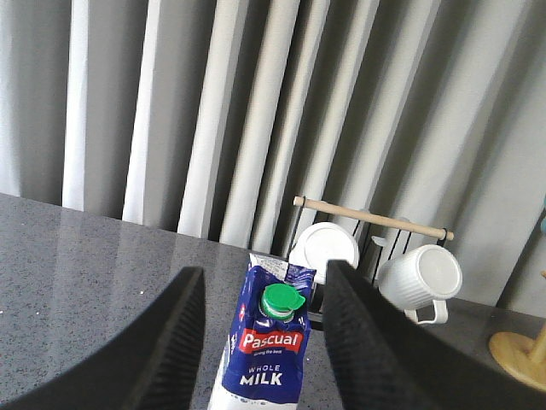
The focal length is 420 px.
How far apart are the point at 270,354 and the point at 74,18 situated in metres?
0.60

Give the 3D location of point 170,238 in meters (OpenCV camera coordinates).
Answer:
(-0.191, 0.097, 0.775)

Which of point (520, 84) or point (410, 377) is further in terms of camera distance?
point (520, 84)

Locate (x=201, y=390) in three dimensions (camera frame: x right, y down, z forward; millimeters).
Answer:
(-82, 235, 484)

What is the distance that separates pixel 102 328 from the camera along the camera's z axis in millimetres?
537

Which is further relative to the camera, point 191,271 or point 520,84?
point 520,84

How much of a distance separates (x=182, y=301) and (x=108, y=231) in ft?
2.34

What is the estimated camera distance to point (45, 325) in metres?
0.52

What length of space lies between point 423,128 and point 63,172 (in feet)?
2.25

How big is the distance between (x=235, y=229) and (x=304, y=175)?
0.546ft

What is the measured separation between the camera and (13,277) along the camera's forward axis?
0.58 metres

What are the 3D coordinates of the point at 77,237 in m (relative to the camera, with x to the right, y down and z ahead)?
(-0.329, 0.087, 0.707)

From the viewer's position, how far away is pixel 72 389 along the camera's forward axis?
6.4 centimetres

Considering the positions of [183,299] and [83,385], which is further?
[183,299]

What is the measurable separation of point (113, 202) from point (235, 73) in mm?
354

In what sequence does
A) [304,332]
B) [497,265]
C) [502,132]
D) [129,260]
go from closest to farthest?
[304,332] → [129,260] → [502,132] → [497,265]

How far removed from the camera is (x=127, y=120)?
2.533ft

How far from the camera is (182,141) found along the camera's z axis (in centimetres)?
77.5

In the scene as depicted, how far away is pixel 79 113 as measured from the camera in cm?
71.8

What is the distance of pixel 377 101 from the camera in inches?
27.88

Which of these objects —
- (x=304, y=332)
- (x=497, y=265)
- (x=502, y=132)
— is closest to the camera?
(x=304, y=332)

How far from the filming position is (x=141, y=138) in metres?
0.73

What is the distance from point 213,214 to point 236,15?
14.35 inches
